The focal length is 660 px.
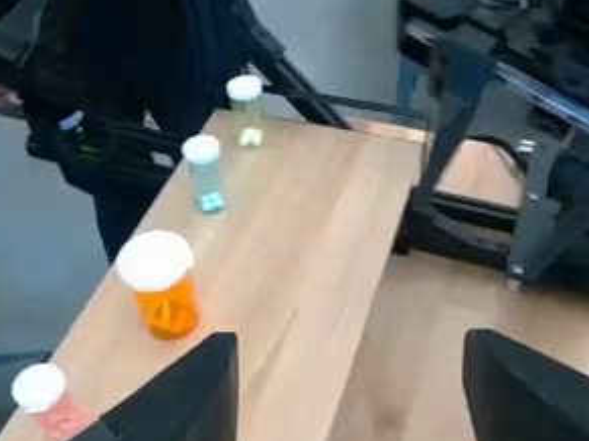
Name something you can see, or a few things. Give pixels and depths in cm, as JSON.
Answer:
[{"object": "wide orange bottle", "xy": [158, 284], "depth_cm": 40.4}]

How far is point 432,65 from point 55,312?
1.512m

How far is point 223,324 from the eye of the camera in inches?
17.85

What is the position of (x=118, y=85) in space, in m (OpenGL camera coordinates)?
(-0.208, 0.158, -0.782)

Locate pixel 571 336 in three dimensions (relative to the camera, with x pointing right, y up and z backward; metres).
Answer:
(0.257, -0.108, -0.603)

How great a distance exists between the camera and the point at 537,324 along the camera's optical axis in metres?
0.616

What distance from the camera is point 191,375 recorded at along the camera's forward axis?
0.277 ft

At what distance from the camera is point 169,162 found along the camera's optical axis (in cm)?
78.5

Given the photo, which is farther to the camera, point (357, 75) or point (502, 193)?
point (357, 75)

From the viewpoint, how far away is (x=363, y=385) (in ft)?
1.900

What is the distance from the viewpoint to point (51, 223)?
6.164ft

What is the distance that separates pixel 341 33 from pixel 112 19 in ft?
5.993

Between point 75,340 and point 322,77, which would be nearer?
point 75,340

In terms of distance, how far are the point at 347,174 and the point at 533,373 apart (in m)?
0.473

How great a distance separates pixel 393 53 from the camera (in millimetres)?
2328

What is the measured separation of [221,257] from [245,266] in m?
0.020

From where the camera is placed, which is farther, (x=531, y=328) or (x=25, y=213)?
(x=25, y=213)

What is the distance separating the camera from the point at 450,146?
326 millimetres
